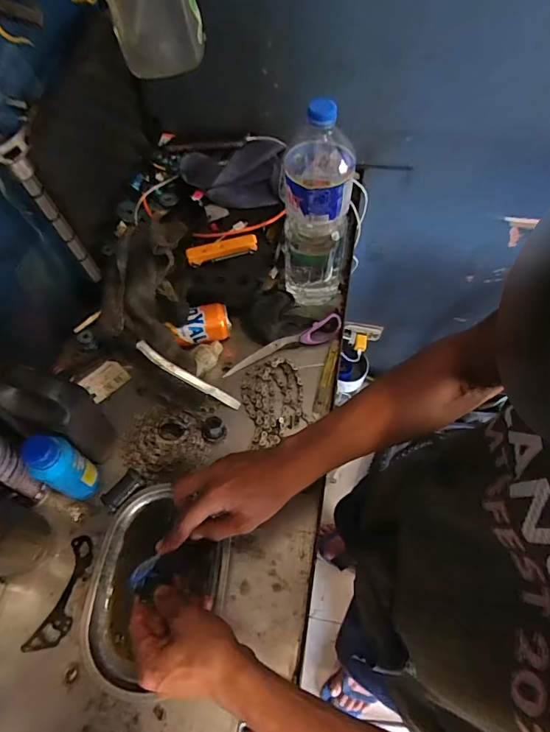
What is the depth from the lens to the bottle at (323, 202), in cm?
60.3
